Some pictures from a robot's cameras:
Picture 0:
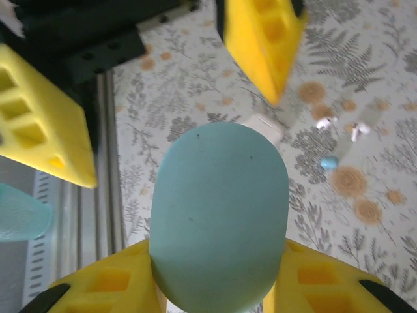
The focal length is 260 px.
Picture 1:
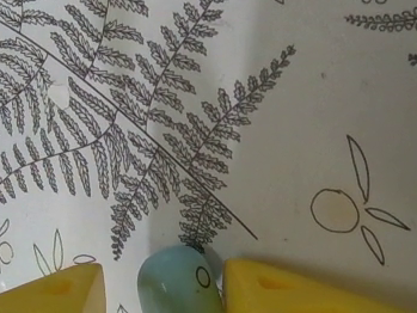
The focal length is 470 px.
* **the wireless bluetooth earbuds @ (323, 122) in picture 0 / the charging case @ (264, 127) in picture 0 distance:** 8.1 cm
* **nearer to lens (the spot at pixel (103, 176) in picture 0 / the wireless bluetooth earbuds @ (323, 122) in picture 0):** the wireless bluetooth earbuds @ (323, 122) in picture 0
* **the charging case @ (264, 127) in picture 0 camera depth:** 35.8 cm
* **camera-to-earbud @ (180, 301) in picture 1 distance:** 9.4 cm
